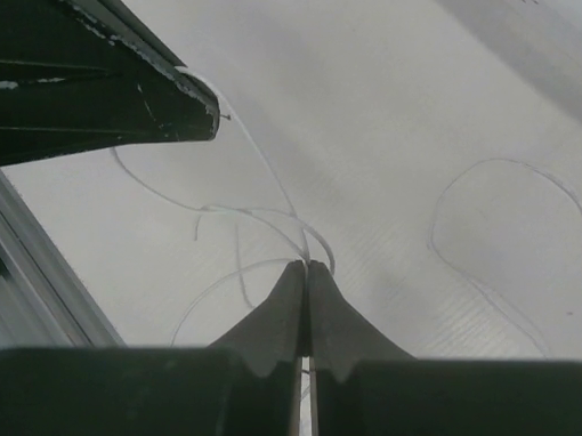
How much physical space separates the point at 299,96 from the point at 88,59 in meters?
0.240

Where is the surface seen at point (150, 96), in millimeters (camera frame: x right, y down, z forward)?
(-43, -37, 138)

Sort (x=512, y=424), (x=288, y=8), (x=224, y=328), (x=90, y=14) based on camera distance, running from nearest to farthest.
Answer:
1. (x=512, y=424)
2. (x=90, y=14)
3. (x=224, y=328)
4. (x=288, y=8)

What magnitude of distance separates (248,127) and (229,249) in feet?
0.322

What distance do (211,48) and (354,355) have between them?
0.352 meters

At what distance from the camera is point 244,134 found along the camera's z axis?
358 mm

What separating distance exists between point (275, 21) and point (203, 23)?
64 mm

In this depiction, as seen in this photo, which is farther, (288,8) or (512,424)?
(288,8)

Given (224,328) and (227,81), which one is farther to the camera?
(227,81)

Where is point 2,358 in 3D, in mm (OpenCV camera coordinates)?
(-23, 11, 36)

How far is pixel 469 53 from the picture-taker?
1.057 feet

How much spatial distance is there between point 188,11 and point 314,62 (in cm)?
12.6

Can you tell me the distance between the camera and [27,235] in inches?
15.66

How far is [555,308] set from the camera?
0.922 ft

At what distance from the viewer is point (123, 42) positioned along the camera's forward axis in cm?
12.6

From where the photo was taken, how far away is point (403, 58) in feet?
1.097

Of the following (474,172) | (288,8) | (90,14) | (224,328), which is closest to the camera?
(90,14)

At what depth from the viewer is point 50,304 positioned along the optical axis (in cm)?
38.0

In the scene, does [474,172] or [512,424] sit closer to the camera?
[512,424]

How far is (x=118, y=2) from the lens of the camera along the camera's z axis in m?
0.132

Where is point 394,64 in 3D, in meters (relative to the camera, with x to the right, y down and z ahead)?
(0.078, -0.116, 0.335)

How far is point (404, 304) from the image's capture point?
0.306 meters
